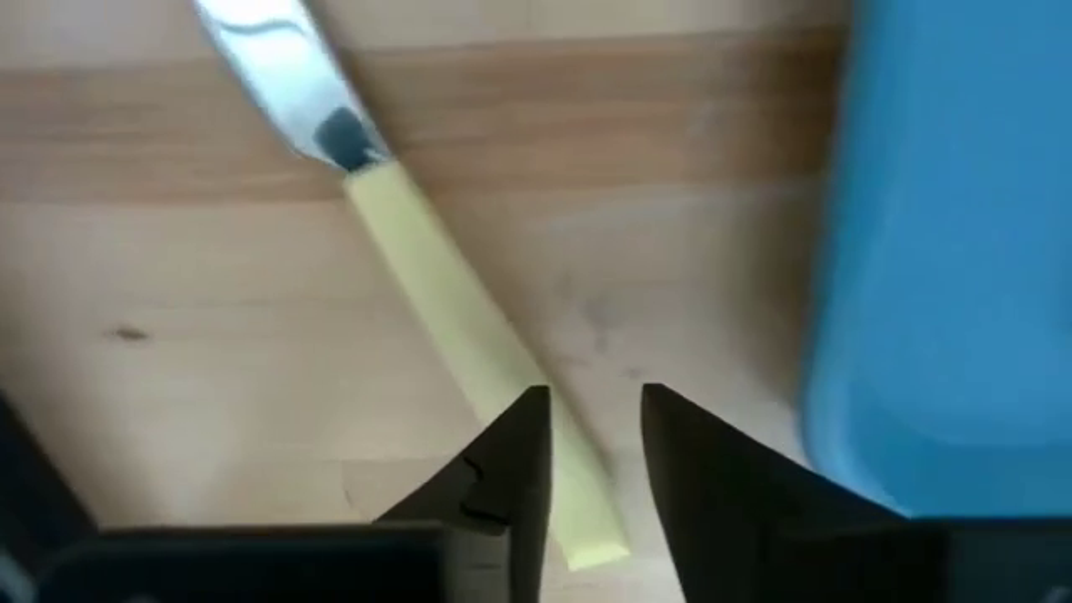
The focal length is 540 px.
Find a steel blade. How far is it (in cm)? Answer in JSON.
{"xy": [275, 67], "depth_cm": 9.5}
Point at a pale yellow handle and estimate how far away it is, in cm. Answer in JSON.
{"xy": [434, 287], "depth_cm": 11.3}
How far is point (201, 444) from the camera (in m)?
0.15
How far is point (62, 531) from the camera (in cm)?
14.5
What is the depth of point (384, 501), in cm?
16.1
